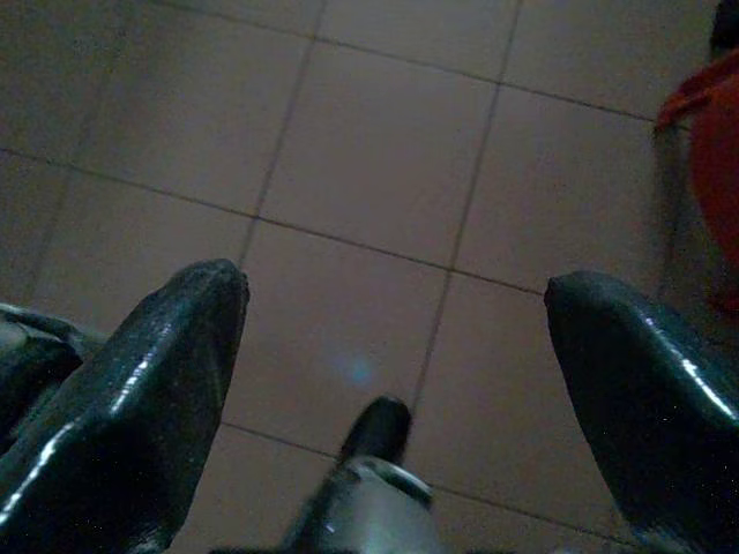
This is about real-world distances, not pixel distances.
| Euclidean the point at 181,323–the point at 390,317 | 60.6 cm |
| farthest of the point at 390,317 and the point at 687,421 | The point at 390,317 |
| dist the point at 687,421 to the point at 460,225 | 64.0 cm |
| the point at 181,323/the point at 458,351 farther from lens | The point at 458,351 |
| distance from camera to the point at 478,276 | 67.7 cm |
